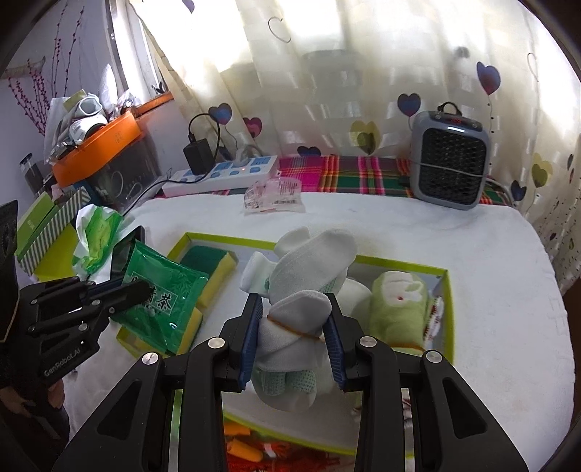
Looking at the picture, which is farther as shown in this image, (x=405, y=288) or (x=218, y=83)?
(x=218, y=83)

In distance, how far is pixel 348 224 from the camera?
266mm

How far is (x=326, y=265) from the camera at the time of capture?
0.117m

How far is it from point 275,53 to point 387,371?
1.320 feet

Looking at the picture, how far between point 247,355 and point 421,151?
0.965 ft

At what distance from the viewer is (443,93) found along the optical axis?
0.237 m

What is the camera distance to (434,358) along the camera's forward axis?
0.063 m

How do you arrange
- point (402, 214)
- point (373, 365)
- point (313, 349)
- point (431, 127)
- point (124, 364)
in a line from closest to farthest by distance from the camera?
point (373, 365) < point (313, 349) < point (124, 364) < point (431, 127) < point (402, 214)

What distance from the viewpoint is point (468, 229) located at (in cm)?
22.1

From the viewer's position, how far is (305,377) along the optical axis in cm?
9.4

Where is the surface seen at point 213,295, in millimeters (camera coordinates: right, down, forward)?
(-74, 50, 208)

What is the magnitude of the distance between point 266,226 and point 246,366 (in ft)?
0.713

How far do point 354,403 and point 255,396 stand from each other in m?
0.076

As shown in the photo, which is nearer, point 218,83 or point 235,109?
point 218,83

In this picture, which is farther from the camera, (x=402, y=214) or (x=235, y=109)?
(x=235, y=109)

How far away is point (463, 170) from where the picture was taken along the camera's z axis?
0.214m

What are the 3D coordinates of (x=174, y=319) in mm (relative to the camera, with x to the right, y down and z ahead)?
(-90, 59, 153)

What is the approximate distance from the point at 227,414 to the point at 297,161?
0.421 metres

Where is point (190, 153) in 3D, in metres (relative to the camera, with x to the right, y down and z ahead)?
(-0.190, -0.176, 0.379)

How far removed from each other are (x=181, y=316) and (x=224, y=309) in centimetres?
5.3

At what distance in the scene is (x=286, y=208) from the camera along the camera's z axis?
0.966ft

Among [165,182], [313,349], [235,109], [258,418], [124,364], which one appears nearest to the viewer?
[313,349]

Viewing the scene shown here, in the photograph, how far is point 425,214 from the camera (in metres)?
0.260
